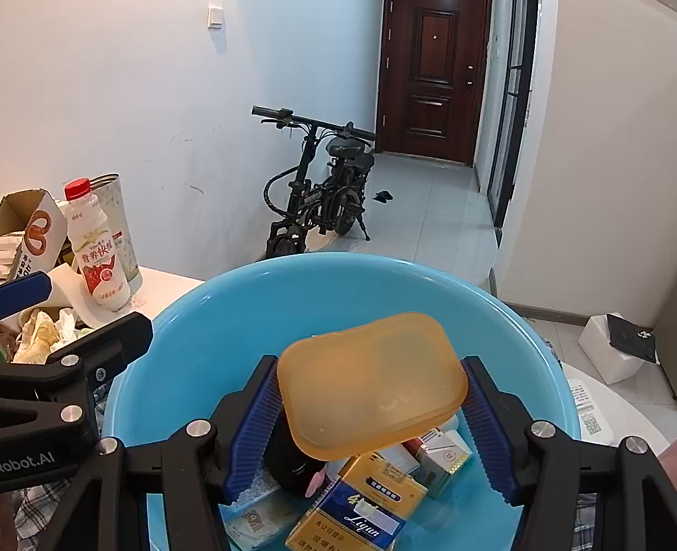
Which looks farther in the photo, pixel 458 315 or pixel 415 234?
pixel 415 234

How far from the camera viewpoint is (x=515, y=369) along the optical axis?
0.712ft

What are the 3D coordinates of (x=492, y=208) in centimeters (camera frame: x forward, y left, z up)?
(251.1, -123.8, 54.3)

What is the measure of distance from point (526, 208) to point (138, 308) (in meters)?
1.352

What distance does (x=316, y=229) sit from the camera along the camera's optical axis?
76.22 inches

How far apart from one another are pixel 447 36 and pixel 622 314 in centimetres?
320.9

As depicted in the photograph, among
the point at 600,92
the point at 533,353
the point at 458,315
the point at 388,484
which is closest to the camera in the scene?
the point at 388,484

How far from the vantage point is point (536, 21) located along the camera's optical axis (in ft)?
4.565

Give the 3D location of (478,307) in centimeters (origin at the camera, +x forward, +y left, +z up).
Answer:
(26.1, -11.5, -2.6)

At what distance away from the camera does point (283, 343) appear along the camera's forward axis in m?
0.314

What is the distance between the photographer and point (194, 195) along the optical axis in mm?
1185

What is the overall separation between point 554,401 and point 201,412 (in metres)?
0.264

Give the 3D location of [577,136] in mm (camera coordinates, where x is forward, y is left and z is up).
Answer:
(974, -900, 538)

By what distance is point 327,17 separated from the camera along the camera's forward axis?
1.780 metres

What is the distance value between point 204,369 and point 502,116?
9.544 ft

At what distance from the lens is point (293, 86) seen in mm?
1666

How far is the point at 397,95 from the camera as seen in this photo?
133.05 inches

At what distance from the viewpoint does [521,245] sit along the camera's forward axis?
130.2cm

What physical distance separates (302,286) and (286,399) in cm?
21.5

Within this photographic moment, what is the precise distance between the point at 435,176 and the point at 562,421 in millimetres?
3332

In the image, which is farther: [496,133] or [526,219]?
[496,133]

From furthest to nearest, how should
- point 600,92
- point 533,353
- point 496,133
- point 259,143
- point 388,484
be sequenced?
point 496,133 > point 259,143 > point 600,92 > point 533,353 > point 388,484

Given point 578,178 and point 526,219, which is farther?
point 526,219
